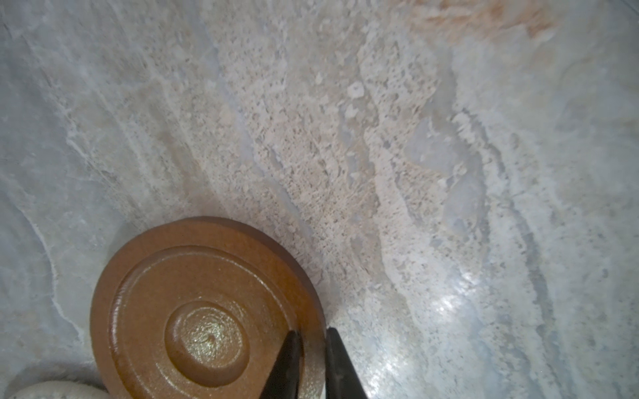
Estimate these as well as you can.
- What's the camera's distance to the spot at column 244, row 42 in centimeters?
- 9.0 cm
- What's the camera's distance to the spot at column 324, row 64 in centimeters?
- 8.8 cm
- What's the camera's distance to the spot at column 531, row 208 in centimeters?
- 8.8 cm
- What's the camera's distance to the spot at column 508, row 247 in centimeters?
- 9.1 cm
- What's the camera's distance to the spot at column 492, row 112 in centimeters?
- 8.5 cm
- What's the camera's distance to the spot at column 467, row 357 in centimeters?
- 9.9 cm
- How far back from the lens is the spot at column 159, row 272 in centimeters?
- 9.9 cm
- Straight-line distance, the spot at column 508, row 247 to the spot at column 324, row 64 in centimeters?
- 10.1 cm
